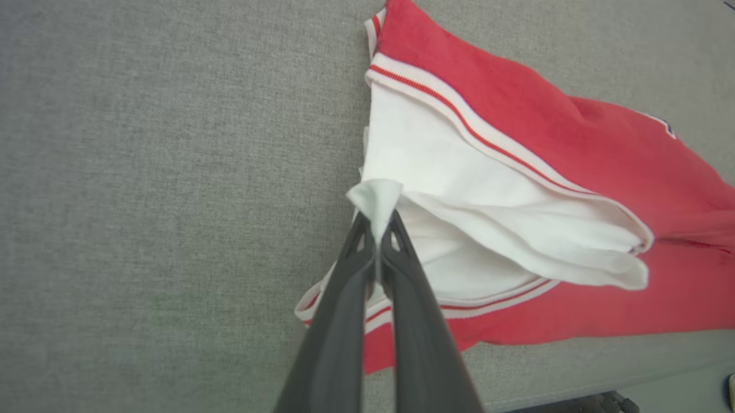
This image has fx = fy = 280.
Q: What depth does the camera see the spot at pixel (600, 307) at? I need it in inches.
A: 6.7 inches
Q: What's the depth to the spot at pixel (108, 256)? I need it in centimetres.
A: 11.1 centimetres
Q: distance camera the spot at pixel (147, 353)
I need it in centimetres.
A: 11.2 centimetres
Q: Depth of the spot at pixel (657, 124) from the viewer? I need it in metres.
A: 0.184 metres
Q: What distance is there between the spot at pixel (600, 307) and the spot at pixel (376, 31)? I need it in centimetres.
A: 21.4 centimetres
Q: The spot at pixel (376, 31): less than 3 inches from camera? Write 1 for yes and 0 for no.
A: 0
